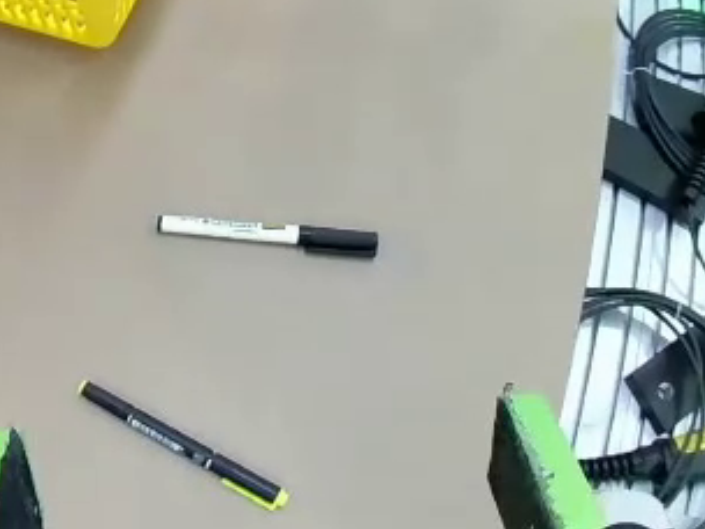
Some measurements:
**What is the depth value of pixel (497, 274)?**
0.540 m.

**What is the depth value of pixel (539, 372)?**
0.520 m.

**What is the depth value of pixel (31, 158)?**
0.515 m.

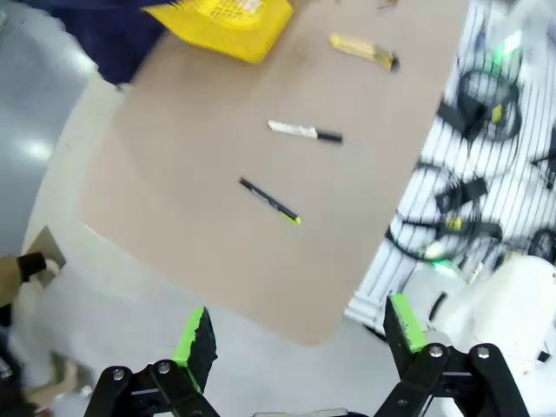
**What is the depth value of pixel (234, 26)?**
0.389 m.

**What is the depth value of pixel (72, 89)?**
1.594 m.

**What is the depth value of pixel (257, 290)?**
0.556 m.

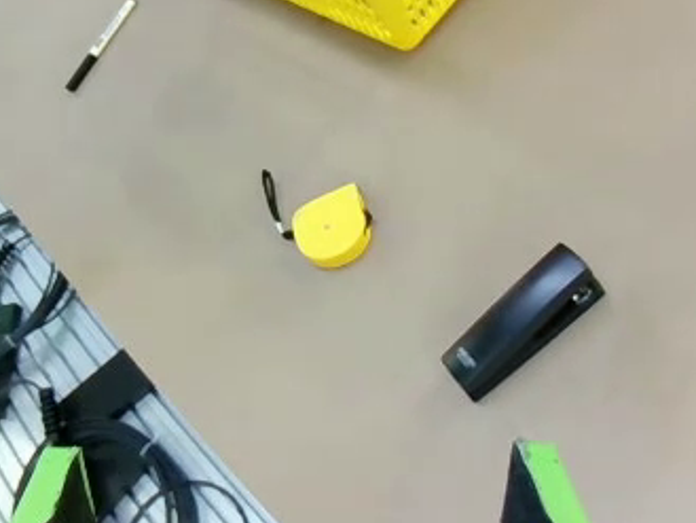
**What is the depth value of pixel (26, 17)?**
0.944 m.

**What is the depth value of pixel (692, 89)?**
0.553 m.

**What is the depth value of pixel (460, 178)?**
0.597 m.

